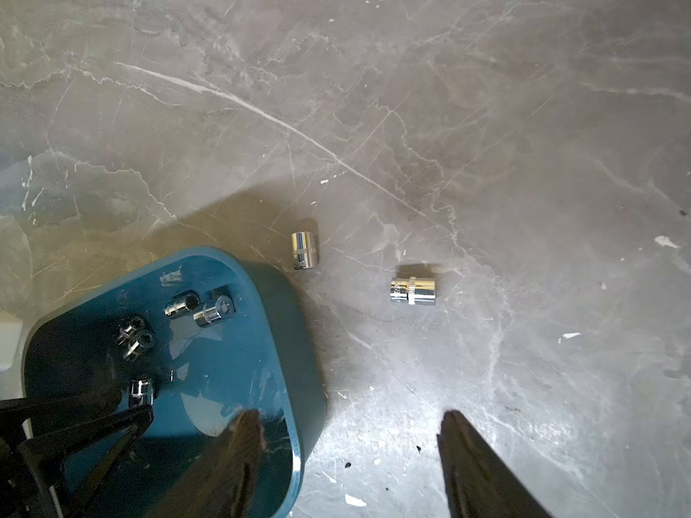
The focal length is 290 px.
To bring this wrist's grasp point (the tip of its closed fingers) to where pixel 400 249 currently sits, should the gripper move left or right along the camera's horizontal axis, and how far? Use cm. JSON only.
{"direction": "right", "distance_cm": 4.1}

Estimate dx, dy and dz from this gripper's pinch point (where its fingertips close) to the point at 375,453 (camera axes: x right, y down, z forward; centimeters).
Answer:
(2.3, 8.2, 11.9)

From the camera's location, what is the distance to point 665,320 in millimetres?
165

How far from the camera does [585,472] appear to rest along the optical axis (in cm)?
17.6

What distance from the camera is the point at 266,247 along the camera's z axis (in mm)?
242

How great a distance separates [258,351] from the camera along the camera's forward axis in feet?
0.793

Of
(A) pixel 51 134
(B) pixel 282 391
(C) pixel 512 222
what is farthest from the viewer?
(A) pixel 51 134

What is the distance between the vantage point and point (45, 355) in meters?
0.242

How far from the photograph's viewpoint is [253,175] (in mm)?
246

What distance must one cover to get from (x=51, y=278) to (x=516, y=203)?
474 millimetres

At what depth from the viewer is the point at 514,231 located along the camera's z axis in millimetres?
187

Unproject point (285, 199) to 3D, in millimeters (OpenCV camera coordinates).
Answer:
(-49, -45, 237)

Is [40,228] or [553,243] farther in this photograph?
[40,228]

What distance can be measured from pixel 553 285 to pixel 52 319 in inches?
14.36

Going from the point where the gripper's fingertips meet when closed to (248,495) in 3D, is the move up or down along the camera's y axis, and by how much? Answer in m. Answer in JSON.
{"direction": "down", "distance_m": 0.019}

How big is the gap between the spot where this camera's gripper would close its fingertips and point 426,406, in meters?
0.130

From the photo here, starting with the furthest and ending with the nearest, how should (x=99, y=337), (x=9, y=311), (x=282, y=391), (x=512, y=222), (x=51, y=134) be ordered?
(x=9, y=311) → (x=51, y=134) → (x=99, y=337) → (x=512, y=222) → (x=282, y=391)

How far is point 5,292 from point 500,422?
21.87 inches

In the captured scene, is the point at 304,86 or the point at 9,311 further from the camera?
the point at 9,311

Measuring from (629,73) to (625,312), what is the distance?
0.422ft

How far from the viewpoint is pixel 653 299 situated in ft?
0.546

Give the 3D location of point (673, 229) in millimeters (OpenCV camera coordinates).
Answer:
(181, -15, 164)

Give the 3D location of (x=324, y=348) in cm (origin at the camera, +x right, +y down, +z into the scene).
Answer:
(-1.6, 6.5, 22.6)

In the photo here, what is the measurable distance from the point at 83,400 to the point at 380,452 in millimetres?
202

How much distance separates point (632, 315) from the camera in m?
0.169

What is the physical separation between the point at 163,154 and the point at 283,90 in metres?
0.136

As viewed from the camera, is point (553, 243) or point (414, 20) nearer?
point (553, 243)
